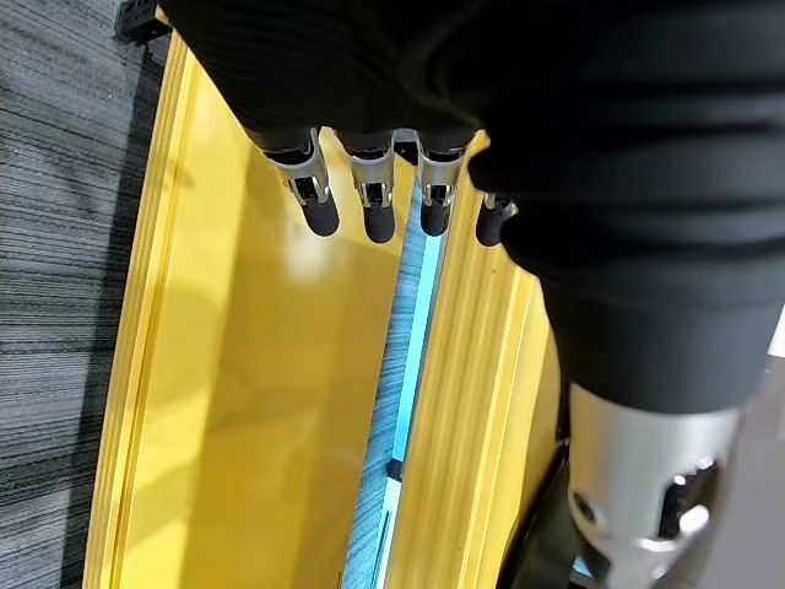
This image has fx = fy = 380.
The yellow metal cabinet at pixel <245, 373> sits 46.1 cm from the camera.
